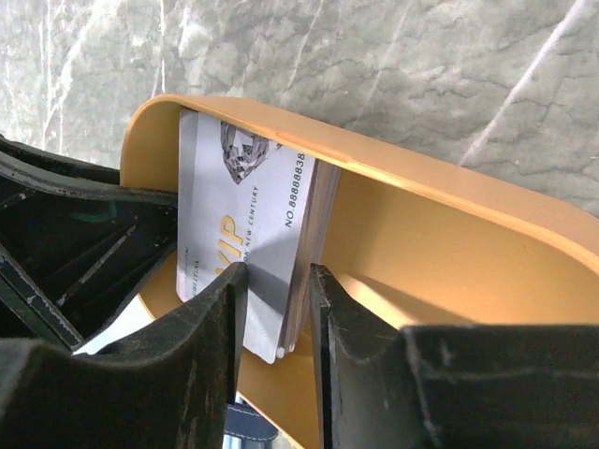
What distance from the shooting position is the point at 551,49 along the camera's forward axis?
0.107 meters

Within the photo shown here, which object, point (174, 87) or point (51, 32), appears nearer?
point (174, 87)

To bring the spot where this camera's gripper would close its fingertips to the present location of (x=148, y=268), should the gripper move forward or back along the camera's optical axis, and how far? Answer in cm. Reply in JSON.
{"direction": "forward", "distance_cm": 2.5}

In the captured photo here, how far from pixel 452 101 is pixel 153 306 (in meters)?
0.148

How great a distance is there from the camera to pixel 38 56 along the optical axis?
296 millimetres

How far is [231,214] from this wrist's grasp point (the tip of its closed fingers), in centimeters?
2.8

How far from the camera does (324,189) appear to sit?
14.1 centimetres

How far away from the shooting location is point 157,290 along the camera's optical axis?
0.616ft

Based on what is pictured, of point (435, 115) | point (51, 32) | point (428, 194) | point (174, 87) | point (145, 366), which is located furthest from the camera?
point (51, 32)

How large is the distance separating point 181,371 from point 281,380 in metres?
0.107

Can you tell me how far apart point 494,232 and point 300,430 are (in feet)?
0.307

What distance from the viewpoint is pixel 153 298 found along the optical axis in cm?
18.5

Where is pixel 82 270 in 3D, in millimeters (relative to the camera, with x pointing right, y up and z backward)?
(-83, -18, -154)

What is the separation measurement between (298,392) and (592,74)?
139 millimetres

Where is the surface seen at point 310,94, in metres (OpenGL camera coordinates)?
(0.004, 0.050, -0.157)

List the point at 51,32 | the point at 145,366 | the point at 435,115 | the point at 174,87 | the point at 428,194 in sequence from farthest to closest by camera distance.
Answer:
the point at 51,32, the point at 174,87, the point at 435,115, the point at 428,194, the point at 145,366

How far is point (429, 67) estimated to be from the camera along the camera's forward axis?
127 millimetres

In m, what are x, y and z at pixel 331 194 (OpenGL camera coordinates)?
(0.012, 0.011, -0.149)

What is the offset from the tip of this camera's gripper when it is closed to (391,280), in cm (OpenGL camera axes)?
(4.2, -0.3, -0.3)

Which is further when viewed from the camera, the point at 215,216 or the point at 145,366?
the point at 215,216

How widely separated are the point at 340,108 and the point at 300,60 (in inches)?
1.02

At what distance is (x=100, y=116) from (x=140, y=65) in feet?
0.193

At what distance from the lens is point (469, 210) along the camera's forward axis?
87 millimetres

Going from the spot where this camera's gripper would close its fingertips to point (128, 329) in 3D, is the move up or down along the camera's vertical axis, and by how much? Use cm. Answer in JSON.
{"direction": "down", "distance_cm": 5.6}

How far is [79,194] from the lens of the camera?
0.454ft

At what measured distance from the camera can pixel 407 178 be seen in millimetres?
95
